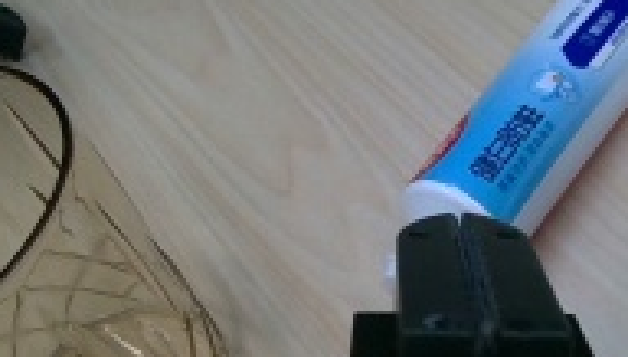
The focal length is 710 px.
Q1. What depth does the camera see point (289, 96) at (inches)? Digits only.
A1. 11.3

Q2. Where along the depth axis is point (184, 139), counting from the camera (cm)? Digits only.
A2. 28.6

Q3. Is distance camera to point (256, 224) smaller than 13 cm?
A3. No

